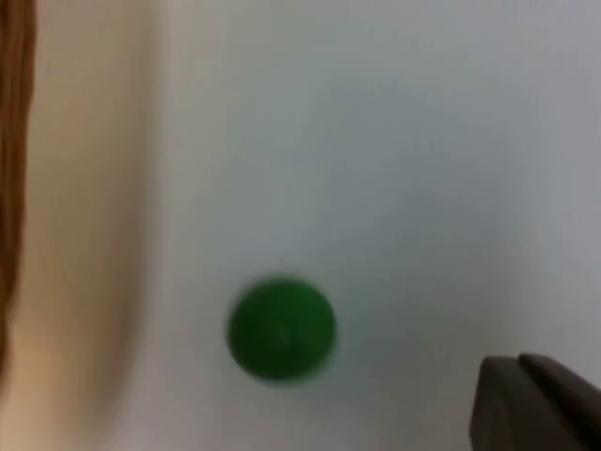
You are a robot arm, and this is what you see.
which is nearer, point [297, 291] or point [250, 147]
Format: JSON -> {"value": "point [297, 291]"}
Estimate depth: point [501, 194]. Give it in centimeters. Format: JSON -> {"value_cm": 24.4}
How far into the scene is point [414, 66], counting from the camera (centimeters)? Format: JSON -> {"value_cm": 27.3}
